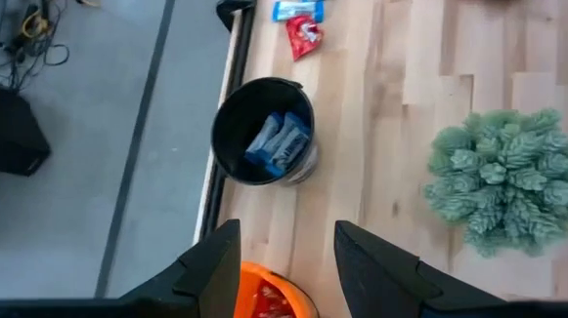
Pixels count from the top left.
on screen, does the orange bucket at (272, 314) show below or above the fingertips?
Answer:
below
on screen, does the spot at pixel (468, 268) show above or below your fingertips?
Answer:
below
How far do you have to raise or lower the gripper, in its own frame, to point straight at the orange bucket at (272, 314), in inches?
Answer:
down by 10.7
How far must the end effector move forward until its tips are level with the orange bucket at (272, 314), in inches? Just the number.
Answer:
9.9
